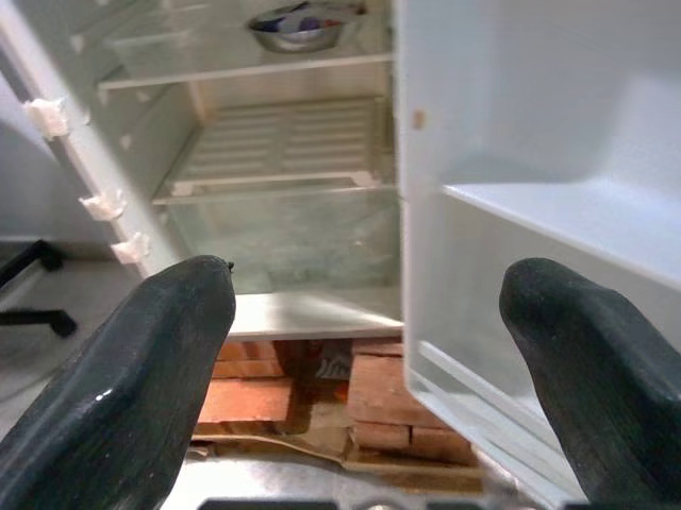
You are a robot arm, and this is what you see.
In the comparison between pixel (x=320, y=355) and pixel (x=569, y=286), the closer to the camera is pixel (x=569, y=286).
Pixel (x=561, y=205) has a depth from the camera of thirty-five centimetres.
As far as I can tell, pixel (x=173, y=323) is seven centimetres from the camera.
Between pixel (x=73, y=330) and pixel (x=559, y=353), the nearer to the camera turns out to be pixel (x=559, y=353).
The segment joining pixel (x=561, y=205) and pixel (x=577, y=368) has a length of thirty-one centimetres.
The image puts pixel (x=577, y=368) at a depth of eight centimetres.
